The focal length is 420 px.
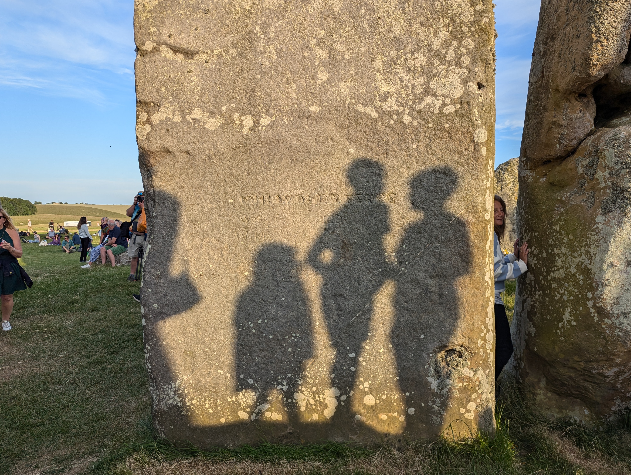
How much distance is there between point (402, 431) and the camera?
9.00 feet

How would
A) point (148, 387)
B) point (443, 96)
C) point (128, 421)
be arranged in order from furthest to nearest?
point (148, 387) > point (128, 421) > point (443, 96)

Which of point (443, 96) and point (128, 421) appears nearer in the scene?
point (443, 96)

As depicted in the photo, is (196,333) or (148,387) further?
(148,387)

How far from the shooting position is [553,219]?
3.00 m

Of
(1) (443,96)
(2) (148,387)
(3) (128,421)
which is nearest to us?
(1) (443,96)

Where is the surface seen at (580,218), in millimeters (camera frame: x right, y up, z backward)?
(1787, 129, -2829)

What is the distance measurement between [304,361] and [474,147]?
69.8 inches

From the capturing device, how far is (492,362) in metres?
2.79

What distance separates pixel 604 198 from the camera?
2740mm

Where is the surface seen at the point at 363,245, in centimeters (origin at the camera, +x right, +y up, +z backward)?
(32, -5, -275)

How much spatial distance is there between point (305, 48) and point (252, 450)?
8.66 ft

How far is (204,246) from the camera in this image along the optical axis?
9.19 feet

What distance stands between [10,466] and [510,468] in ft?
10.5

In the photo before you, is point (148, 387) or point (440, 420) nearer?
point (440, 420)

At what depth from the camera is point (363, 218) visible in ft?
8.99

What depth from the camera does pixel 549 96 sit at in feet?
10.2

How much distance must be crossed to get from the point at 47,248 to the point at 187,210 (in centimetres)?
2022

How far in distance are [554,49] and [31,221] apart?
43005 mm

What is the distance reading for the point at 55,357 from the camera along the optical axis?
4.62m

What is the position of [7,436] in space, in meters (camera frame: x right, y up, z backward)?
(-2.23, -1.45, -3.03)

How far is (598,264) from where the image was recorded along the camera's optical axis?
8.83 ft

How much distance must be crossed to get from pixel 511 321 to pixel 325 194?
284 centimetres
